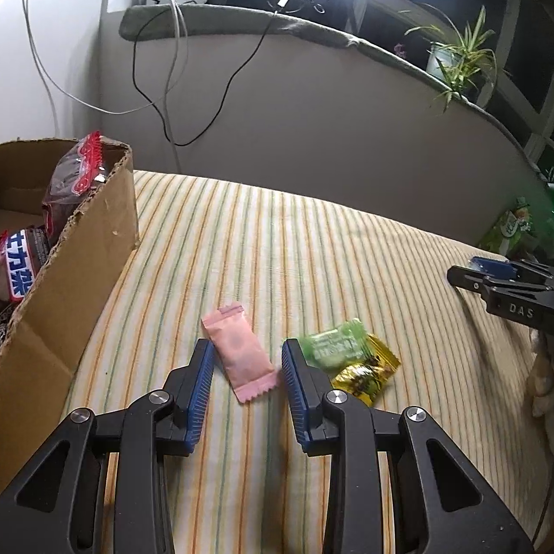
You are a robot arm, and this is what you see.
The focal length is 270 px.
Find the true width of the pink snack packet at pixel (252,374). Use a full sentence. The real-world width of the pink snack packet at pixel (252,374) is close to 0.8 inches.
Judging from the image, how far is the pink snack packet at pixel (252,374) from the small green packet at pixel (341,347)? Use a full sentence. The distance of the pink snack packet at pixel (252,374) from the small green packet at pixel (341,347) is about 1.9 inches.
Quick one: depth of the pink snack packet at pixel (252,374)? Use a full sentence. Looking through the camera, the pink snack packet at pixel (252,374) is about 4.8 inches away.
